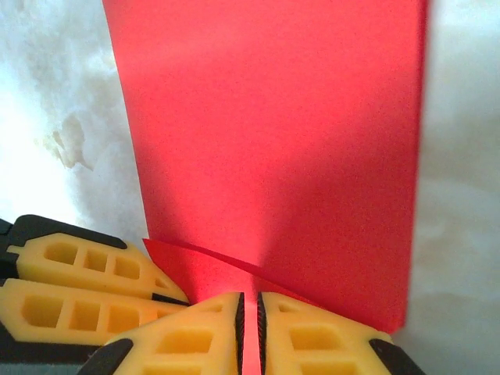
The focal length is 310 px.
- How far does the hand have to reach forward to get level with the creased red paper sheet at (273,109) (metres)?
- 0.011 m
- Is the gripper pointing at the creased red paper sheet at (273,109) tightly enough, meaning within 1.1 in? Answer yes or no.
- No
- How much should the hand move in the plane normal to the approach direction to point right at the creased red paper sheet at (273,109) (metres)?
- 0.005 m right; 0.057 m up
